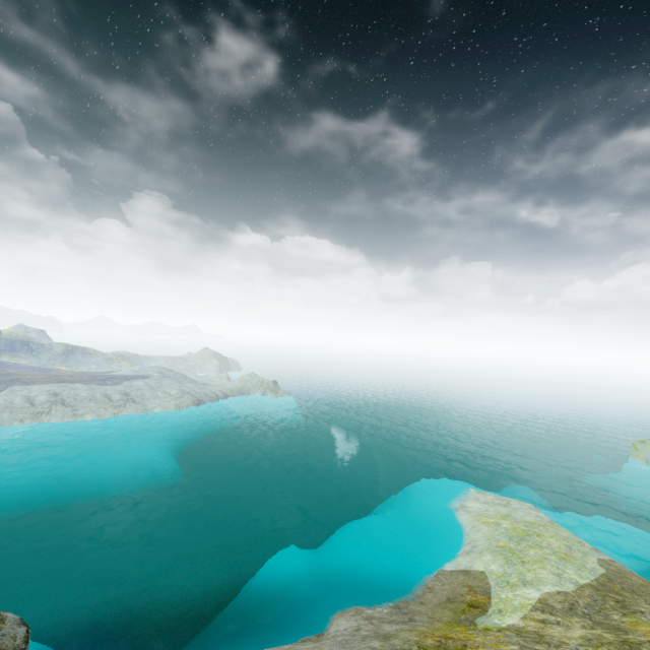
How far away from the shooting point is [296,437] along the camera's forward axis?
56500mm

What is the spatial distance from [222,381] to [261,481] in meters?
28.4

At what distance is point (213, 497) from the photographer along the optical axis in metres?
40.3

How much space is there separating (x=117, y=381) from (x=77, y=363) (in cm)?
2169

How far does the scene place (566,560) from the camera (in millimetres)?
16609

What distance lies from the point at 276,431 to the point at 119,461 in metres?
28.9

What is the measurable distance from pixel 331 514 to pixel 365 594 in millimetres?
25779

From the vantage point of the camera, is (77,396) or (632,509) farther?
(77,396)

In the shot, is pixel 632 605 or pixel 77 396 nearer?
pixel 632 605

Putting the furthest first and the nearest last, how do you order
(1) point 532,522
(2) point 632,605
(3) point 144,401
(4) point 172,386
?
(4) point 172,386 → (3) point 144,401 → (1) point 532,522 → (2) point 632,605

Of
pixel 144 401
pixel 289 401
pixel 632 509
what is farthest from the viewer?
pixel 289 401

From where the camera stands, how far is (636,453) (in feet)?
127

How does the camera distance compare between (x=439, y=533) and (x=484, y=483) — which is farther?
(x=484, y=483)

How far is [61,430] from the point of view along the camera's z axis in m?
35.7

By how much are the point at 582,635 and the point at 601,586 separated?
5.84m

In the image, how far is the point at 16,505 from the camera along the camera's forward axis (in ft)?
86.4

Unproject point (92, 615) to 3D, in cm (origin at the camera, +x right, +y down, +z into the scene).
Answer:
(-1723, 2160, 2412)

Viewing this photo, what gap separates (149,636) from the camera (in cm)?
2292

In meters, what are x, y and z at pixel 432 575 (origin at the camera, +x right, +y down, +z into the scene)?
(5.40, 12.63, 16.39)

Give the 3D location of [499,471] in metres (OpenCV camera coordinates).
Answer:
(30.57, 25.75, 57.03)

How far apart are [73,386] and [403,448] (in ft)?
188

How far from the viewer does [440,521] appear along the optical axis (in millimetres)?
22469

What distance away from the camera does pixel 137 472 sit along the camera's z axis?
31547mm
